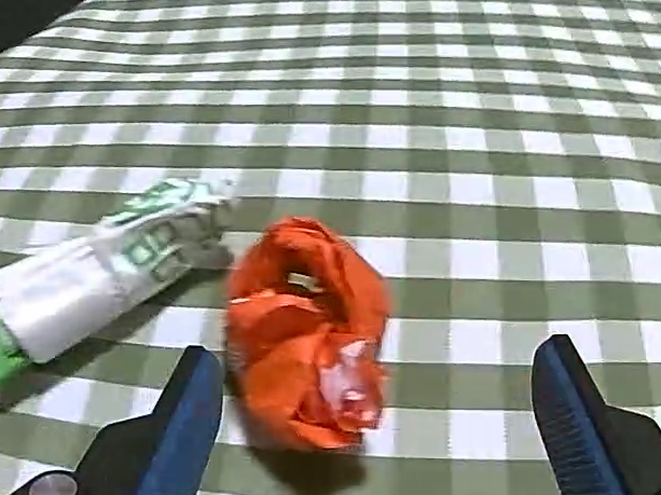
(1) Sweeping your eyes across this photo in one direction, from which side, right or left, should you start so that the white-and-green wrapper located at (102,279) is seen before the orange wrapper located at (307,333)?
Solution: Left
(2) True or false: from the camera, it is false that the orange wrapper located at (307,333) is left of the white-and-green wrapper located at (102,279)?
Solution: True
